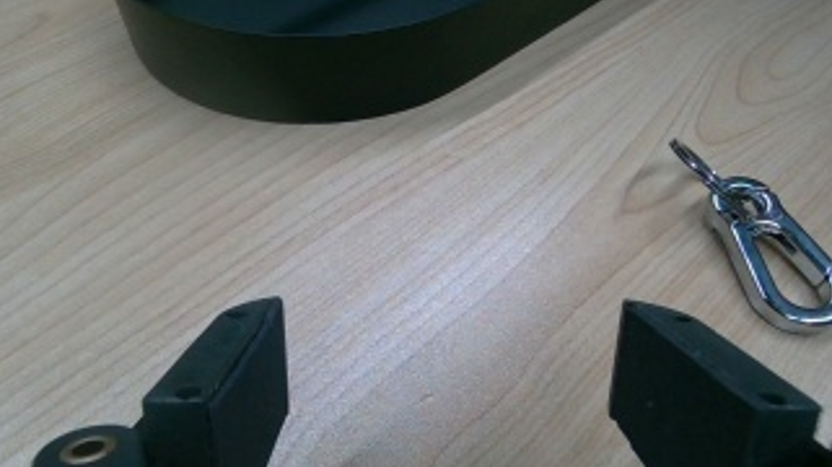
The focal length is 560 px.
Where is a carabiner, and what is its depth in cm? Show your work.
Pixel: (750, 219)
Endpoints: (672, 145), (828, 325)
Apparent span = √((828 - 672)² + (325 - 145)²) = 238 px
True span ≈ 6.6 cm
Distance from the camera = focal length × true span / apparent span = 560 × 6.6 / 238 = 15.5 cm
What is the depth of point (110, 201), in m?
0.165
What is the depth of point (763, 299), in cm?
14.1
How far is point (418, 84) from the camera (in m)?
0.185
